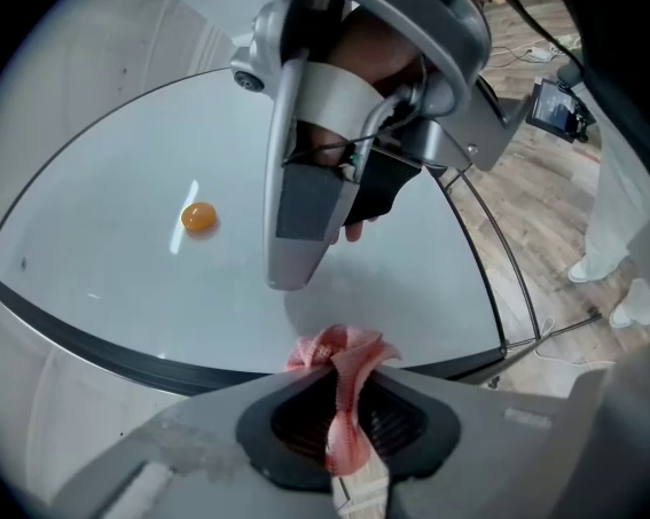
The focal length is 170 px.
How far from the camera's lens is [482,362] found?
0.160 meters

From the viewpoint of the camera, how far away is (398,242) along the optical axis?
0.205m

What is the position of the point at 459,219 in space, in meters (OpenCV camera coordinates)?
(0.307, -0.099, 0.333)

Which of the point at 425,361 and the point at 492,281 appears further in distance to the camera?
the point at 492,281

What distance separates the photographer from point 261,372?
0.094m

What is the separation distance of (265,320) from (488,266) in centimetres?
127.3

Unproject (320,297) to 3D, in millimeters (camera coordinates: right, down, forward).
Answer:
(-4, 30, 135)

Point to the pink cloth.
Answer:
(331, 352)

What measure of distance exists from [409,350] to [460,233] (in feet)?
0.988

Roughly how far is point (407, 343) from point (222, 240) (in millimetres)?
186

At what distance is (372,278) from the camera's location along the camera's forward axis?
162 mm

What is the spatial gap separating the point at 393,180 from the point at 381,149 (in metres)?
0.022

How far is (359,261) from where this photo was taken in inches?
6.59

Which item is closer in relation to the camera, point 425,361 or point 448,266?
point 425,361

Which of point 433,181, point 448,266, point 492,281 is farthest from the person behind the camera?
point 492,281

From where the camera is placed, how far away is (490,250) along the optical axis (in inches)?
32.47

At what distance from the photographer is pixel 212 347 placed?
0.093 meters

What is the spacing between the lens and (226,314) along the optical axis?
0.106 meters
